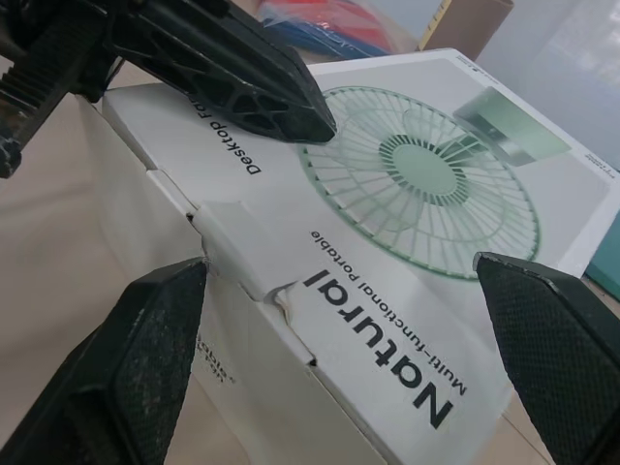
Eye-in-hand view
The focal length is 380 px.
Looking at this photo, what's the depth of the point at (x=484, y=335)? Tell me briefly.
109 mm, roughly.
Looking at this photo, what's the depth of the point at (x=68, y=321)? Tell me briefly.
153 mm, roughly.
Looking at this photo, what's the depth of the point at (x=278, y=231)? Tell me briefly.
110 mm, roughly.
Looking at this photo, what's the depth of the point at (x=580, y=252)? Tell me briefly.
155 mm, roughly.
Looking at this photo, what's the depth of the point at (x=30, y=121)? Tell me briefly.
95 mm, roughly.
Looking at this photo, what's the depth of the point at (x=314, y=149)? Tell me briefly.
140 mm, roughly.
